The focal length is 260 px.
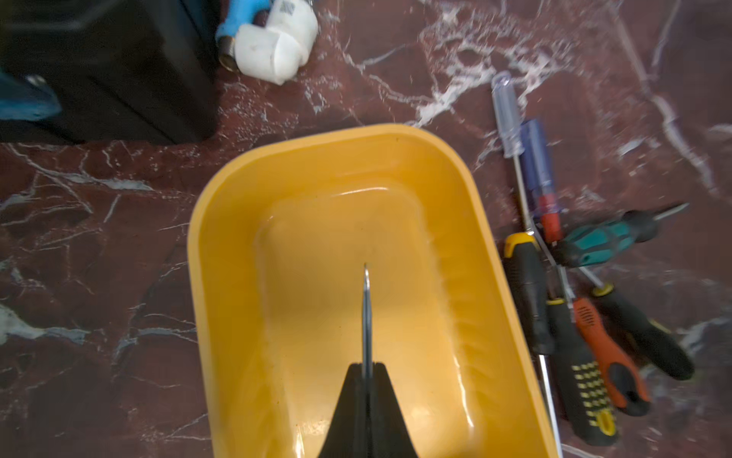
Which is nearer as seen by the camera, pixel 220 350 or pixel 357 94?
pixel 220 350

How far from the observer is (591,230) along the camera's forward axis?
201 millimetres

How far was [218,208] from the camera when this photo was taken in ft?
0.476

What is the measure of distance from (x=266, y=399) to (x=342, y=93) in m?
0.233

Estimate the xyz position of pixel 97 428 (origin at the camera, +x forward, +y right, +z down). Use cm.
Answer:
(16.8, -17.6, 12.4)

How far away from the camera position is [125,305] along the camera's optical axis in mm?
182

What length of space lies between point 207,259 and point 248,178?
0.158 feet

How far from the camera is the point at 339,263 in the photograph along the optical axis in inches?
7.82

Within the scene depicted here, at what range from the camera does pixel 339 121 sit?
22.5cm

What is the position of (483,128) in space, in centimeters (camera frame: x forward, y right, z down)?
(24.1, 11.1, -8.7)

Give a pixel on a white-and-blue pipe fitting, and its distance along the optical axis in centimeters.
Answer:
(273, 43), 19.2 centimeters

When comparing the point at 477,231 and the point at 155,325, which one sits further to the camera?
the point at 155,325

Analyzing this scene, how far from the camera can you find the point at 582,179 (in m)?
0.244

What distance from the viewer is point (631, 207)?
24.5 centimetres

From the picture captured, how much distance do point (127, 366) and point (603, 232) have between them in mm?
360

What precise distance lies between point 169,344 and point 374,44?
288 mm

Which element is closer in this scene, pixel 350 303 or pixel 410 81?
pixel 350 303

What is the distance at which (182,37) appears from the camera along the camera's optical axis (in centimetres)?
15.7
